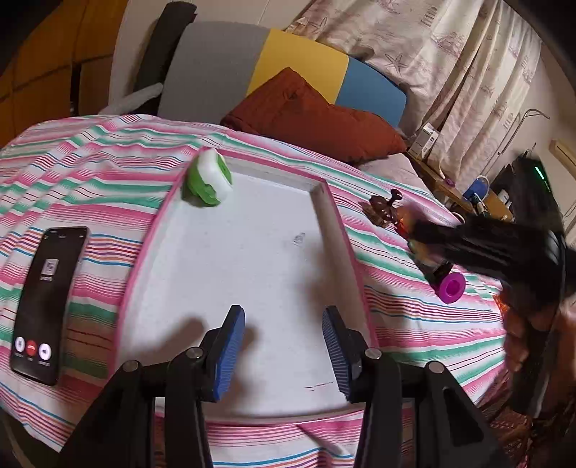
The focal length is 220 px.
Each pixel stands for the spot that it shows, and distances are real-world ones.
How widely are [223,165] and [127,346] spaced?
19.8 centimetres

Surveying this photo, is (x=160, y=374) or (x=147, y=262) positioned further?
(x=147, y=262)

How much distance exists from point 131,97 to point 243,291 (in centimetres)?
77.8

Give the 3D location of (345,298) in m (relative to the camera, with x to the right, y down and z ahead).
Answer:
(0.059, 0.046, 0.205)

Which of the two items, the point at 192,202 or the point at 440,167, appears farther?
the point at 440,167

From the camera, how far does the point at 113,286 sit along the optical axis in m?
0.143

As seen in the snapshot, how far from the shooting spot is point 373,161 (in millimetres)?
658

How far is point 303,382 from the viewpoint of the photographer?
0.146 metres

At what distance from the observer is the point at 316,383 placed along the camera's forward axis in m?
0.148

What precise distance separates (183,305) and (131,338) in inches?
1.92

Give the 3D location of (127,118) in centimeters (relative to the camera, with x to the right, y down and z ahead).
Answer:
(-32.8, -28.1, 31.6)

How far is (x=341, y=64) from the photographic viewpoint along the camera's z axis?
26.80 inches

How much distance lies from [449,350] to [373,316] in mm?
158

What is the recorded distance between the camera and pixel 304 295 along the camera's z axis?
0.199m

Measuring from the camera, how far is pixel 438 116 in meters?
0.900

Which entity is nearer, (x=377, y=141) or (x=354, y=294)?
(x=354, y=294)

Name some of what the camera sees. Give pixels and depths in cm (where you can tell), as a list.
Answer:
- thin green light strip (540, 173)
- phone (44, 302)
- rust-red cushion (306, 115): 47.8 cm

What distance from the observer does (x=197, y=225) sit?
206 mm
